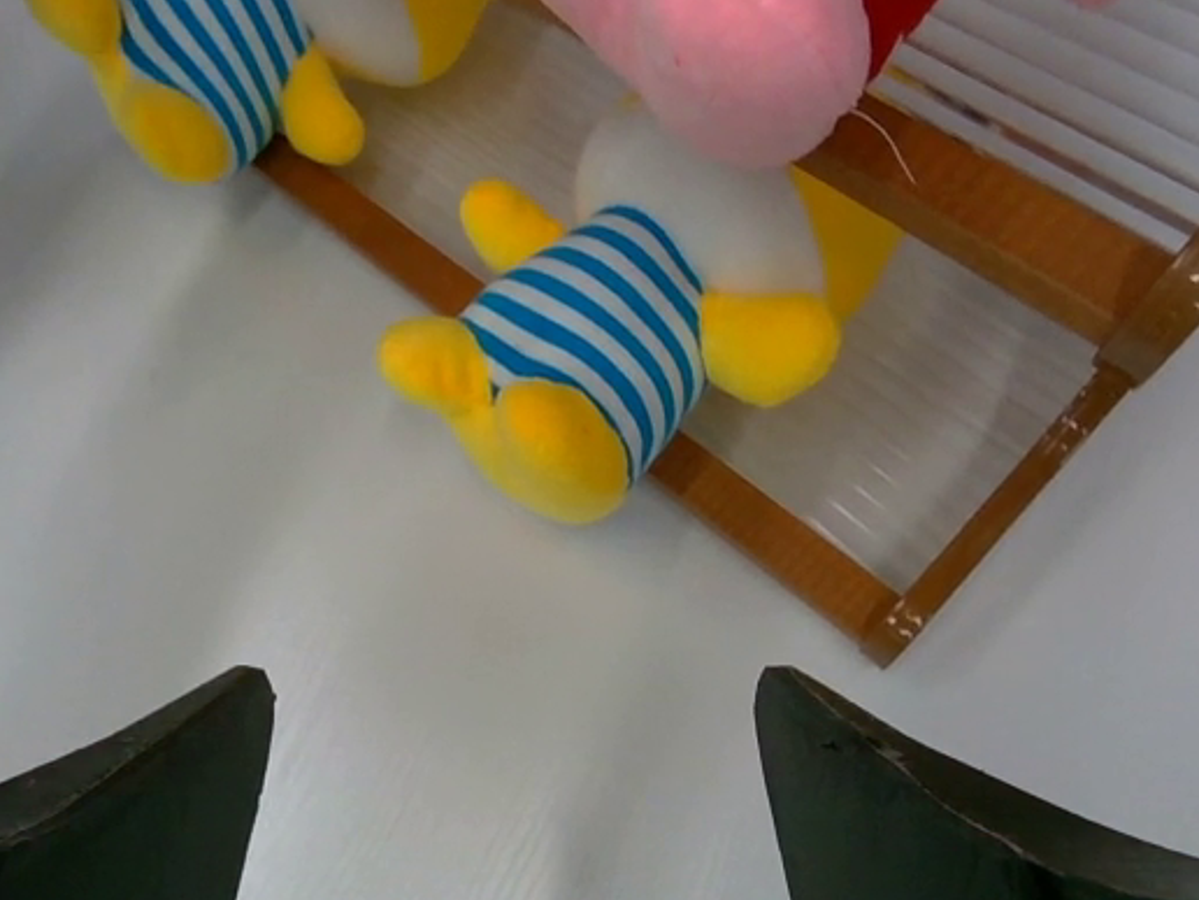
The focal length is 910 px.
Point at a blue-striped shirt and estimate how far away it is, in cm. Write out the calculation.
Pixel: (598, 315)
Edge pixels: (523, 266), (698, 397)
Apparent size = √((698 − 523)² + (397 − 266)²) = 219 px
Real size ≈ 6.8 cm
Depth = focal length × real size ÷ apparent size = 910 × 6.8 ÷ 219 = 28.3 cm
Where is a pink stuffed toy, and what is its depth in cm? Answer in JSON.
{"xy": [749, 77], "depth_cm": 14.0}
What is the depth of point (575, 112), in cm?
40.6
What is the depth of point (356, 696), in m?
0.340
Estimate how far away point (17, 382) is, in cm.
41.5
